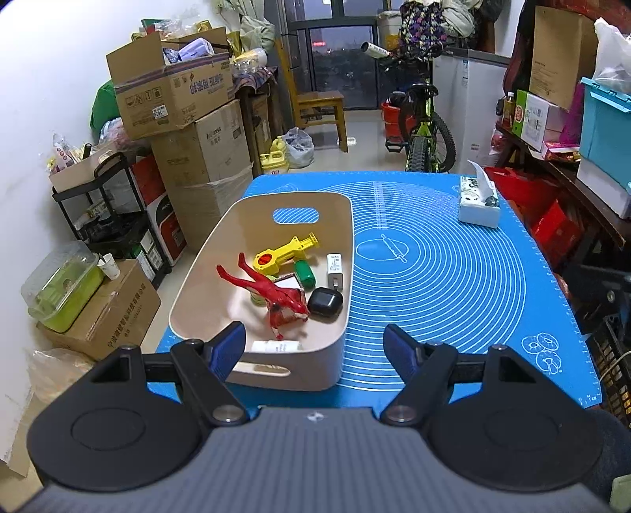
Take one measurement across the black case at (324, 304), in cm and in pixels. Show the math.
Actual span ≈ 4.1 cm
Opposite edges: (321, 316), (329, 288)
Span in the image = √((329 − 321)² + (316 − 288)²) = 29 px
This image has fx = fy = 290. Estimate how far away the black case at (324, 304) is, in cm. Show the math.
Depth = focal length × actual span / span in the image = 290 × 4.1 / 29 = 41.0 cm
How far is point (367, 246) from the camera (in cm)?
54.2
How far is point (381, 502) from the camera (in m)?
0.034
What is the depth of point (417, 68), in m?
1.233
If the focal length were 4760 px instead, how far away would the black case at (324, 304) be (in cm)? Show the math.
Depth = focal length × actual span / span in the image = 4760 × 4.1 / 29 = 673.0 cm
